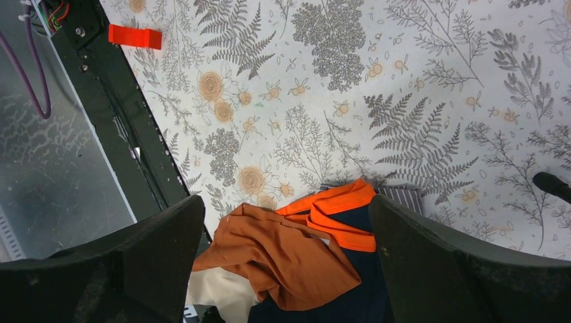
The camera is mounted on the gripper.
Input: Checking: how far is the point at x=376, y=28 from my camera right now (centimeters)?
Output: Its depth is about 34 cm.
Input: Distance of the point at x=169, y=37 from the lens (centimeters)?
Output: The depth is 43 cm.
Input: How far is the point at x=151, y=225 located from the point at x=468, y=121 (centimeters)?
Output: Around 34 cm.
